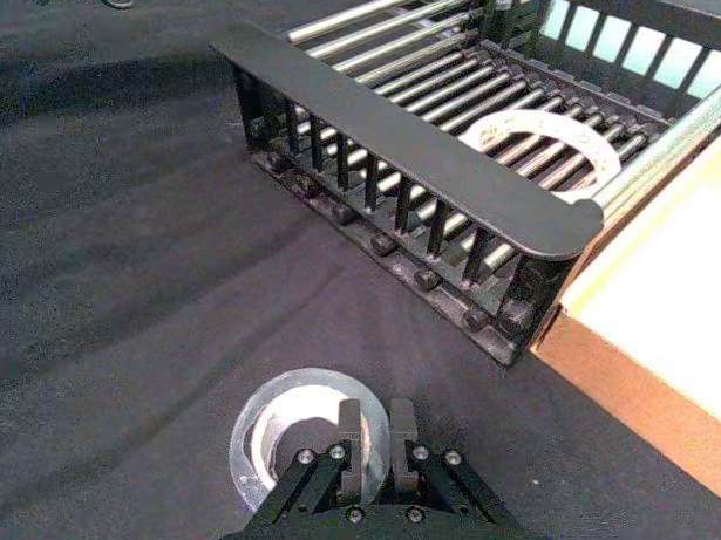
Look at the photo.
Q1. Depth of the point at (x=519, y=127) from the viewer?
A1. 12.2 in from the camera.

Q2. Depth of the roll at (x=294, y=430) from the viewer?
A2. 7.4 in from the camera.

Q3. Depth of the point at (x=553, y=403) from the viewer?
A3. 7.9 in from the camera.

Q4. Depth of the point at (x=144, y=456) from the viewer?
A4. 7.3 in from the camera.

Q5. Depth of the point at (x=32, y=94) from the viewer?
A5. 14.6 in from the camera.

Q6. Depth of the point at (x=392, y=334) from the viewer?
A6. 8.8 in from the camera.

